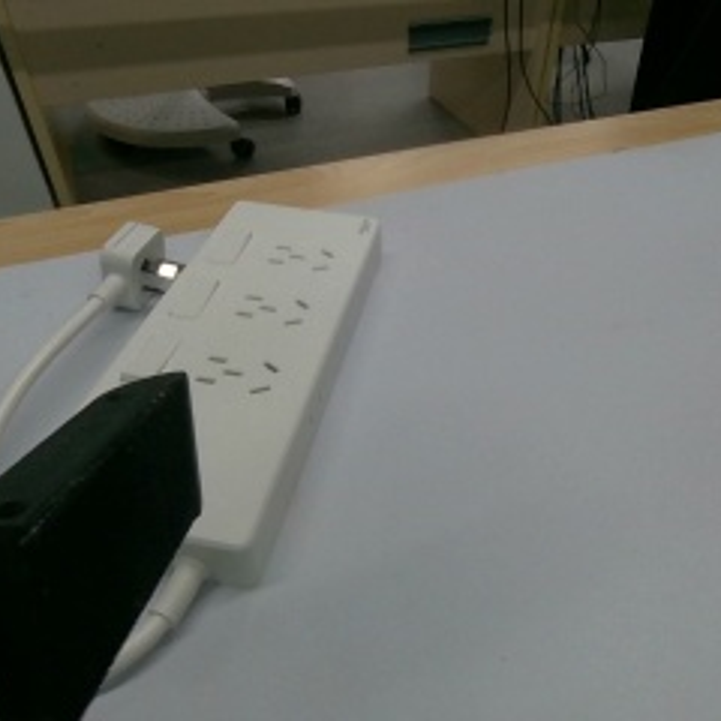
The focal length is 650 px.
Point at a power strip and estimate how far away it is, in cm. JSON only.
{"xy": [247, 325], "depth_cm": 29.3}
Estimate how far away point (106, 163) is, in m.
1.71
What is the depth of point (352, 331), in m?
0.33
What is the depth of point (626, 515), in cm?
25.9
